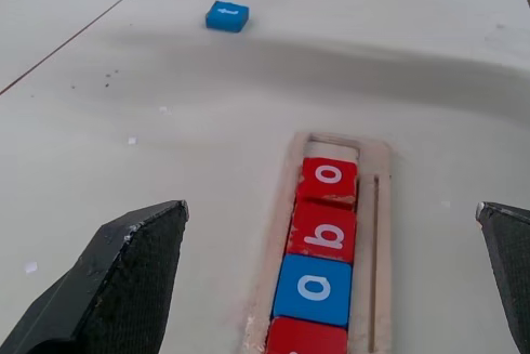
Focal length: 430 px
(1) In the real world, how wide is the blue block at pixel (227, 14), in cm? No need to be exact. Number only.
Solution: 3
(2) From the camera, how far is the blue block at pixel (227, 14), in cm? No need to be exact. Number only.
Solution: 35
